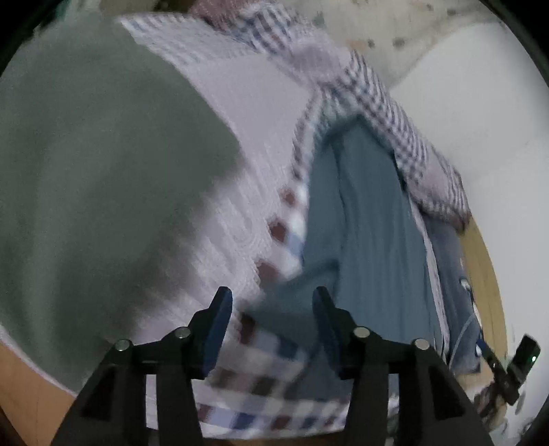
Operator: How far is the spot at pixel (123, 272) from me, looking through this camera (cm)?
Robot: Somewhere near 12 centimeters.
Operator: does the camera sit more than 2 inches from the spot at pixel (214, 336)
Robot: Yes.
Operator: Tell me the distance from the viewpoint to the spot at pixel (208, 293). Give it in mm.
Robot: Roughly 148 millimeters.
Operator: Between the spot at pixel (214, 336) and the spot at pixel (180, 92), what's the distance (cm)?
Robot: My estimate is 18 centimeters.
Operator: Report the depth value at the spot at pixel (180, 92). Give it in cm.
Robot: I'd say 14 centimeters.
